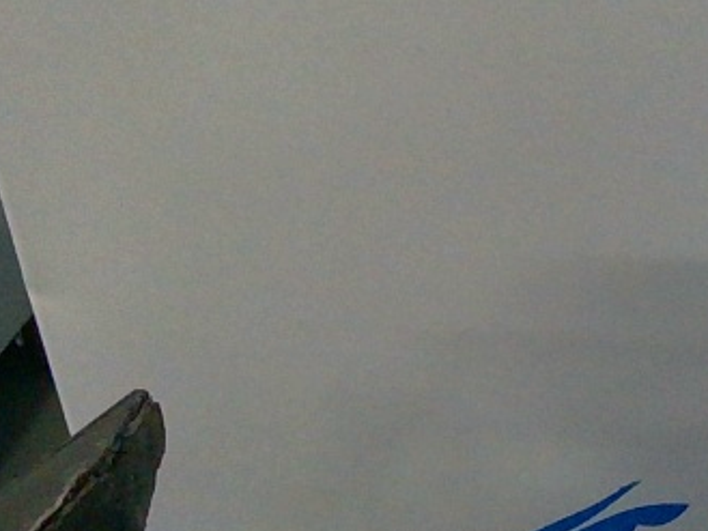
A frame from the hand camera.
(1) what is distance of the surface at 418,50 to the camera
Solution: Approximately 0.158 meters.
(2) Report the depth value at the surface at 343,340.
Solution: Approximately 0.194 meters.
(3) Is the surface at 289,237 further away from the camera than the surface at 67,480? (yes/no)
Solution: Yes.
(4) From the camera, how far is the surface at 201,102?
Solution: Approximately 0.170 meters.
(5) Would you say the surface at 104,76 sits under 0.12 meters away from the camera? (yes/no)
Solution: No.
